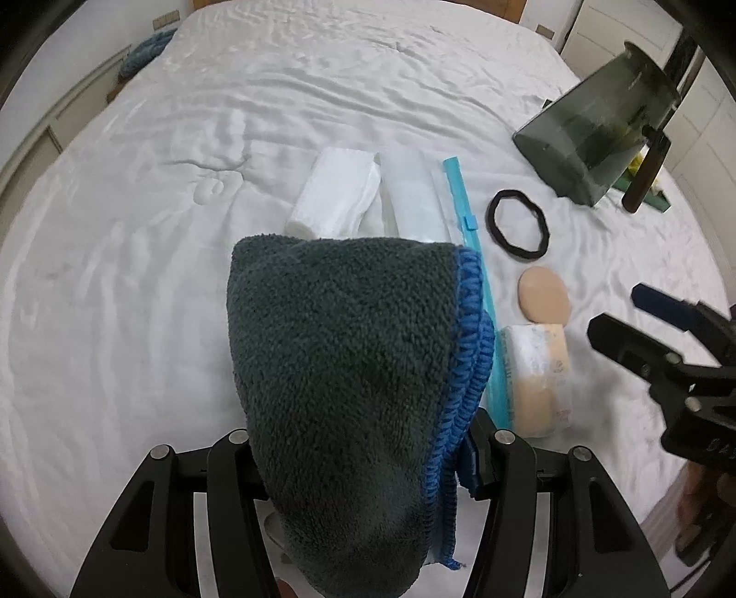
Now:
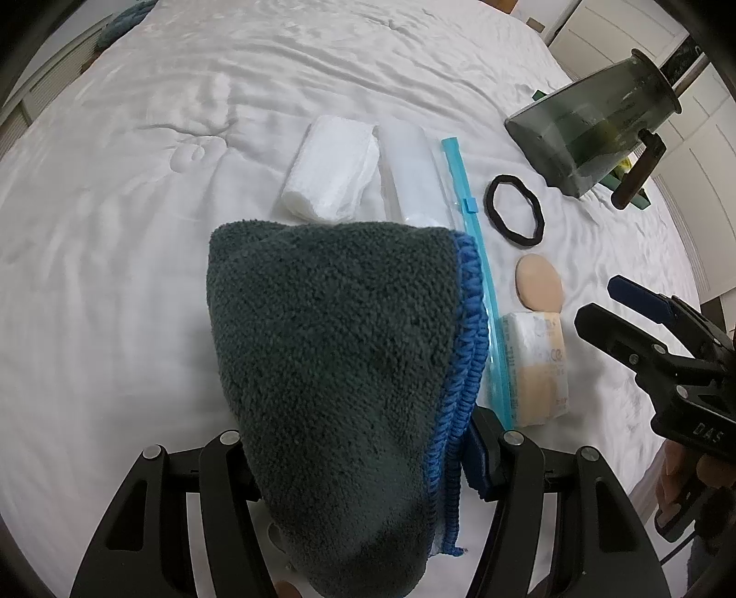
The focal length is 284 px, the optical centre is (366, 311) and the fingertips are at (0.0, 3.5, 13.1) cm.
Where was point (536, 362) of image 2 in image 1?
[533, 373]
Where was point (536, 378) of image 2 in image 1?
[533, 389]
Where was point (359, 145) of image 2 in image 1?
[360, 173]
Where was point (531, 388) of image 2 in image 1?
[528, 399]
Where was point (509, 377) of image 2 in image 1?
[507, 389]
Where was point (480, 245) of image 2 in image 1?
[481, 261]
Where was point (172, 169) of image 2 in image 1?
[195, 201]
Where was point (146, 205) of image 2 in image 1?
[171, 235]
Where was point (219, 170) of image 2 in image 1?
[235, 203]
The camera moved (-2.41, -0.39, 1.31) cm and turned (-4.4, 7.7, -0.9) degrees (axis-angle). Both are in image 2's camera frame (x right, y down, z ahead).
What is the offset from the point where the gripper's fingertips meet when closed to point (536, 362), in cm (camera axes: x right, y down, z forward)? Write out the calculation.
In image 1: (533, 373)
Lens distortion: large, but it mostly cancels out here
With the camera's turn undone = (533, 373) rotated by (4.4, -7.7, 0.9) degrees = (483, 349)
Shift in x = 483 - 536 = -53 px
Pixels from centre = 483 - 366 = 117 px
Depth = (focal length * move right - pixels from centre * move ahead) / shift = (284 * (-2.41) - 117 * 1.31) / (-53) = (-684.44 - 153.27) / (-53) = -837.71 / (-53) = 15.8 cm
Right of the camera ≈ 11.0 cm
Down from the camera ≈ 3.3 cm
Offset = (right, down, depth) - fingertips = (11.0, 3.3, 15.8) - (0.0, 3.5, 13.1) = (11.0, -0.2, 2.7) cm
Would the fingertips close on that exact spot? no
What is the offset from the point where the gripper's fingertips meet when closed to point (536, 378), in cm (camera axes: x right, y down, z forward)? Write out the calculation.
In image 1: (533, 389)
Lens distortion: large, but it mostly cancels out here
With the camera's turn undone = (533, 389) rotated by (4.4, -7.7, 0.9) degrees = (482, 364)
Shift in x = 482 - 536 = -54 px
Pixels from centre = 482 - 366 = 116 px
Depth = (focal length * move right - pixels from centre * move ahead) / shift = (284 * (-2.41) - 116 * 1.31) / (-54) = (-684.44 - 151.96) / (-54) = -836.4 / (-54) = 15.5 cm
Right of the camera ≈ 10.8 cm
Down from the camera ≈ 4.3 cm
Offset = (right, down, depth) - fingertips = (10.8, 4.3, 15.5) - (0.0, 3.5, 13.1) = (10.8, 0.8, 2.4) cm
Would the fingertips close on that exact spot? no
